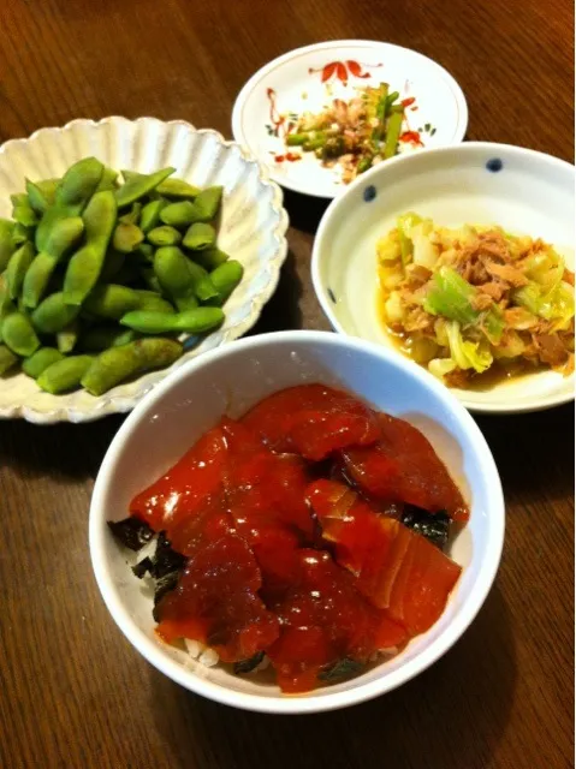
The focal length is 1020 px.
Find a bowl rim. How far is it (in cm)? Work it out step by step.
Position in the image: (324, 698)
Endpoints: (96, 572), (500, 500)
Apparent size = √((500 − 96)² + (572 − 500)²) = 410 px
Physical size ≈ 12.7 cm
Depth = focal length × physical size ÷ apparent size = 1020 × 12.7 ÷ 410 = 31.6 cm
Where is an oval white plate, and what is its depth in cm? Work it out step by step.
Position in the image: (340, 81)
Endpoints: (232, 121), (456, 83)
Apparent size = √((456 − 232)² + (121 − 83)²) = 227 px
Physical size ≈ 12.7 cm
Depth = focal length × physical size ÷ apparent size = 1020 × 12.7 ÷ 227 = 57.1 cm
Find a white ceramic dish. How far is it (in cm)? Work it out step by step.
Position in the image: (233, 397)
Endpoints: (93, 505), (497, 483)
Apparent size = √((497 − 93)² + (505 − 483)²) = 405 px
Physical size ≈ 13.6 cm
Depth = focal length × physical size ÷ apparent size = 1020 × 13.6 ÷ 405 = 34.3 cm
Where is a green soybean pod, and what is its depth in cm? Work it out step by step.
Position in the image: (91, 249)
Endpoints: (73, 304), (108, 191)
Apparent size = √((108 − 73)² + (304 − 191)²) = 118 px
Physical size ≈ 5.2 cm
Depth = focal length × physical size ÷ apparent size = 1020 × 5.2 ÷ 118 = 44.9 cm
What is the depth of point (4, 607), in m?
0.395
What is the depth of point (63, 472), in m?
0.426
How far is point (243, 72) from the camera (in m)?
0.578
